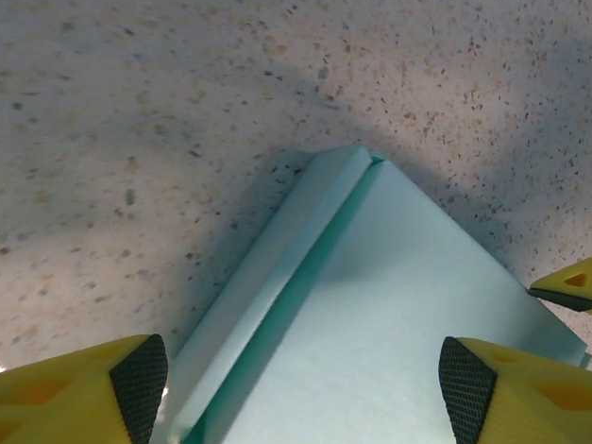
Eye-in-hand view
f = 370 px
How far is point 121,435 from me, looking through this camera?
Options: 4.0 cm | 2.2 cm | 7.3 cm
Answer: 7.3 cm
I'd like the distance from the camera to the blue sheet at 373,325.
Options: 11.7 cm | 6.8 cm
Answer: 11.7 cm
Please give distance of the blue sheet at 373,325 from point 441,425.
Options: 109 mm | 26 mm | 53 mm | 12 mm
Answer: 53 mm
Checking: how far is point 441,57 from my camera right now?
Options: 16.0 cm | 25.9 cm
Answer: 16.0 cm
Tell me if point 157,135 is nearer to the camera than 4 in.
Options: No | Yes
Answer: No
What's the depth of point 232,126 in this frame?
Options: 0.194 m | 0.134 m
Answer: 0.134 m
